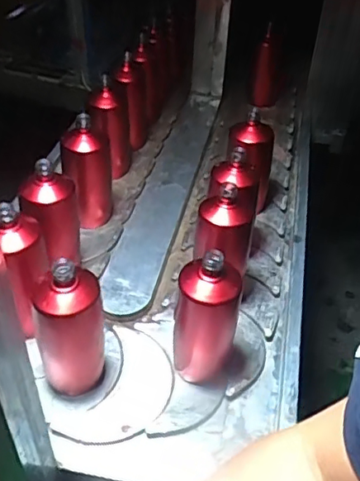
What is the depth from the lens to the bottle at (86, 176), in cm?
96.1
